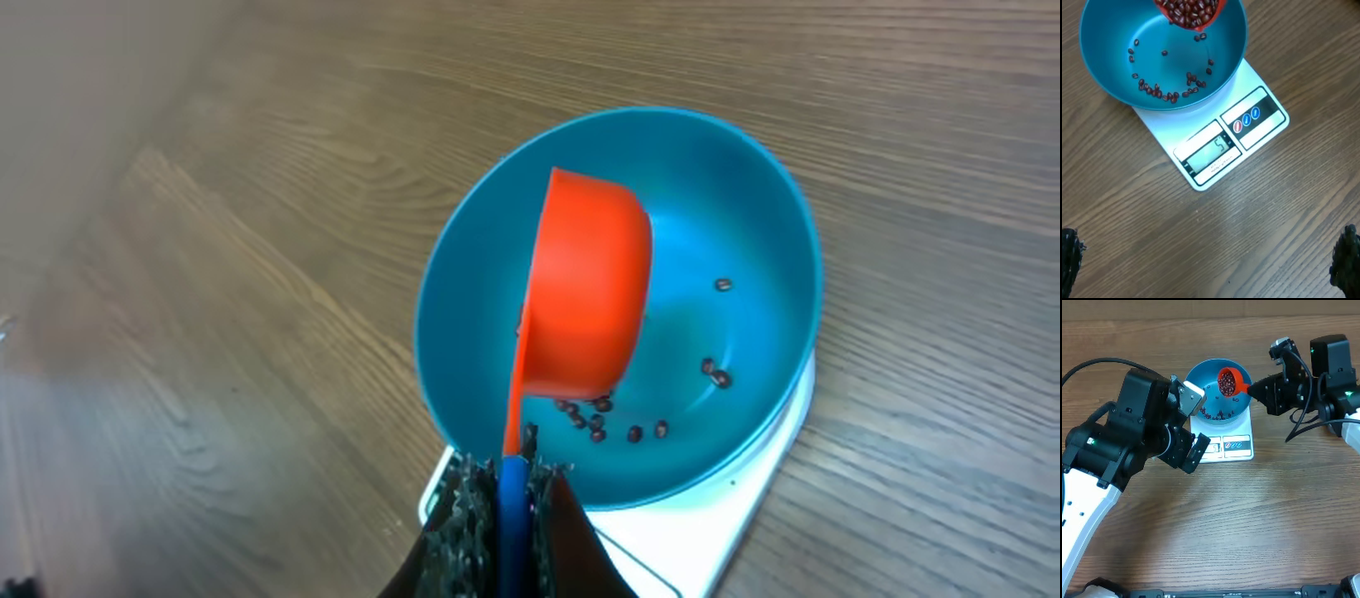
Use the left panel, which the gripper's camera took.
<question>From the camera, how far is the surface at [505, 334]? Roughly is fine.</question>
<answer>The estimated depth of the surface at [505, 334] from the camera is 11 inches.</answer>
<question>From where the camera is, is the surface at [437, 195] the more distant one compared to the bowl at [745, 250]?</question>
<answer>Yes.</answer>
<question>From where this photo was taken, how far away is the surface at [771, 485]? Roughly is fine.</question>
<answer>The distance between the lens and the surface at [771, 485] is 10 inches.</answer>
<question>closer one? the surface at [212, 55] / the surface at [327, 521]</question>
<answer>Of the surface at [212, 55] and the surface at [327, 521], the lower depth value goes to the surface at [327, 521].</answer>
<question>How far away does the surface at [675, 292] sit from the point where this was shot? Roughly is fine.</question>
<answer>Judging by eye, the surface at [675, 292] is 10 inches from the camera.</answer>
